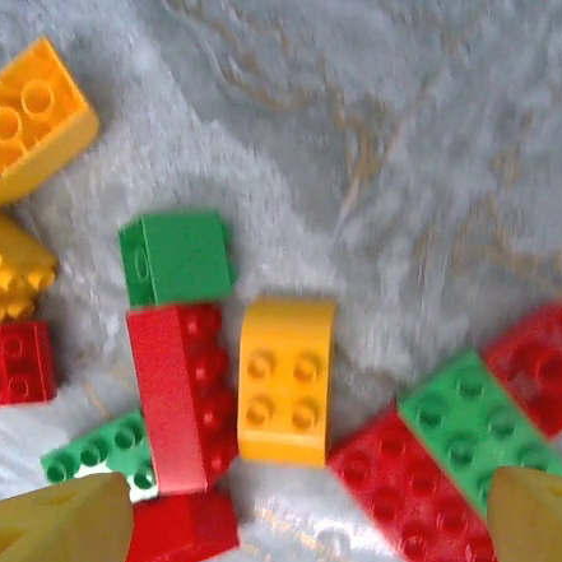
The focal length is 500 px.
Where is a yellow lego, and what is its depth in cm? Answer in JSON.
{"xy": [29, 120], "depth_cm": 18.3}
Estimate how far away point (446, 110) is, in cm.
17.6
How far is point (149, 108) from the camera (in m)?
0.195
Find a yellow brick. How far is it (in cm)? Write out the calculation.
Location: (284, 331)
Edges: (278, 462), (290, 298)
Size in pixels = √((290 − 278)² + (462 − 298)²) = 164 px
Physical size ≈ 6.0 cm
Depth = focal length × physical size ÷ size in pixels = 500 × 6.0 ÷ 164 = 18.3 cm
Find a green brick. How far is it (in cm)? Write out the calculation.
Location: (463, 417)
Edges: (445, 471), (519, 410)
Size in pixels = √((519 − 445)² + (471 − 410)²) = 96 px
Physical size ≈ 3.1 cm
Depth = focal length × physical size ÷ size in pixels = 500 × 3.1 ÷ 96 = 16.1 cm
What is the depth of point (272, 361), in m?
0.173
